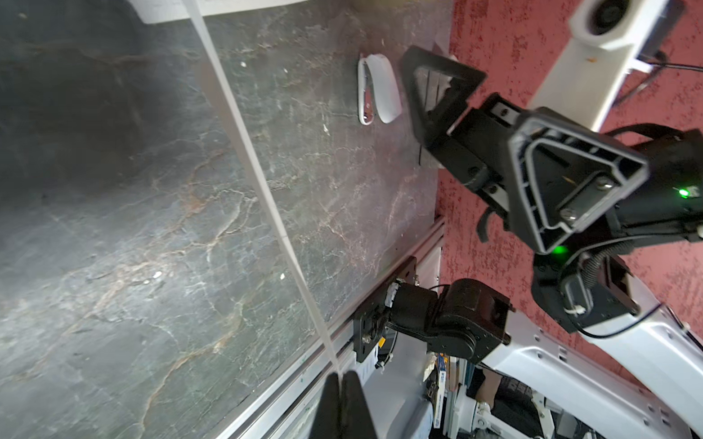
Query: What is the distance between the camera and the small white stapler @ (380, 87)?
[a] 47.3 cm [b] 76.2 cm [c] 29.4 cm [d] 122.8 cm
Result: c
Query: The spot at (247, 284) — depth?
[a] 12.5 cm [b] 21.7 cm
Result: b
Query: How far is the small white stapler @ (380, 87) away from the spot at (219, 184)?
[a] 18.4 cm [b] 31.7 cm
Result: a
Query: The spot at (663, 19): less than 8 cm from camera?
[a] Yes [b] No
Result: b
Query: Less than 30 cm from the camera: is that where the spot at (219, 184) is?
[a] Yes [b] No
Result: a
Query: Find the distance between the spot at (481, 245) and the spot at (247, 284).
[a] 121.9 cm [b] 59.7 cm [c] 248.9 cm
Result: b
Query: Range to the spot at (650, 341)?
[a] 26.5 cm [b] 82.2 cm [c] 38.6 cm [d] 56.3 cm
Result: a
